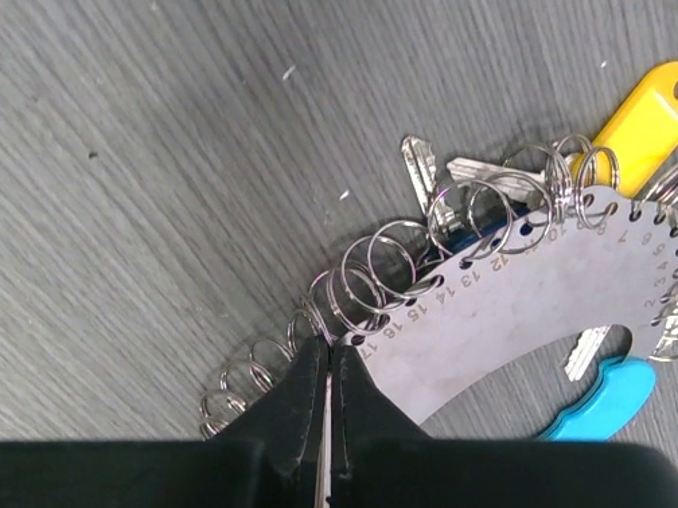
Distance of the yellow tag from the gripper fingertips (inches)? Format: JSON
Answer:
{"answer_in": 4.5}
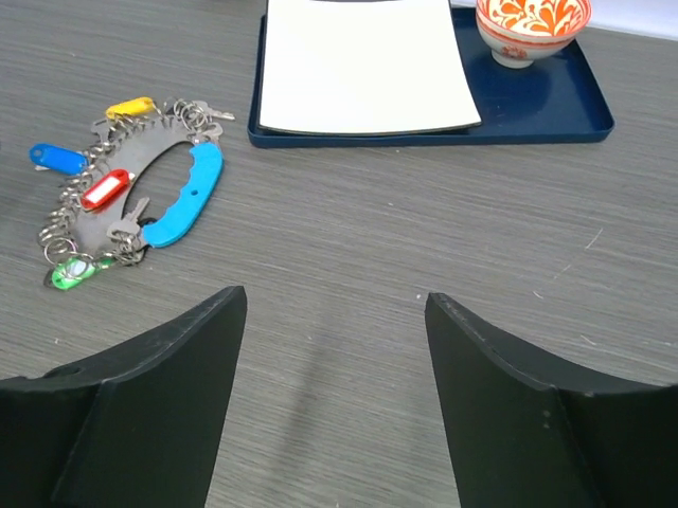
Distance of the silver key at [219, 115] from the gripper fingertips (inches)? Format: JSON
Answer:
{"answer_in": 13.4}
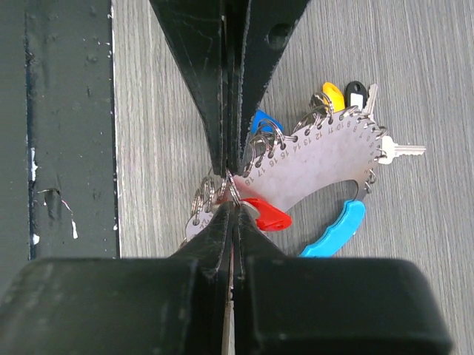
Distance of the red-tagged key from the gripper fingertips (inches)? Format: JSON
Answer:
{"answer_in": 1.4}
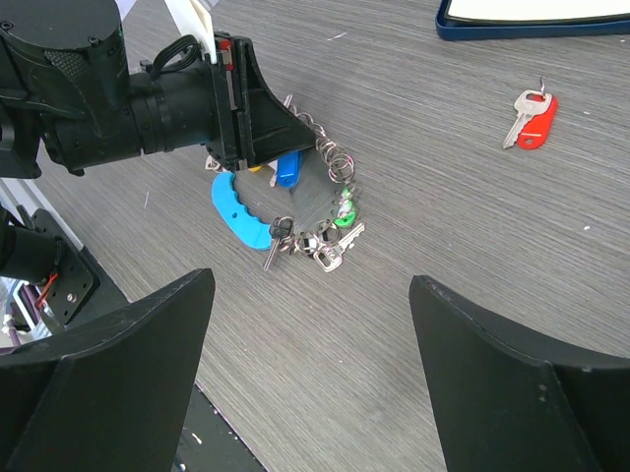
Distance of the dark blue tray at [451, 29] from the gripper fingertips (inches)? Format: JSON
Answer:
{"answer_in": 11.9}
